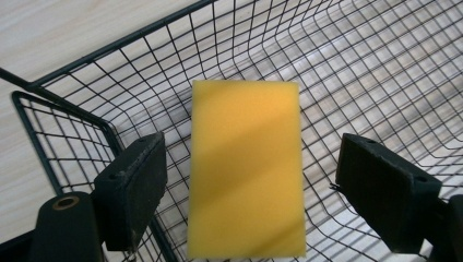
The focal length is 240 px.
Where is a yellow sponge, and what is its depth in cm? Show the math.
Location: (246, 214)
Opposite edges: (191, 169), (300, 169)
Apparent size = 300 − 191 = 109 px
Real size ≈ 6.6 cm
Distance = focal length × real size / apparent size = 240 × 6.6 / 109 = 14.5 cm
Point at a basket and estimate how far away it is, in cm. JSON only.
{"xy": [368, 52], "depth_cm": 19.5}
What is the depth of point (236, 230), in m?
0.136
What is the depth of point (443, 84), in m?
0.192
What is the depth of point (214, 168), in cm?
14.2
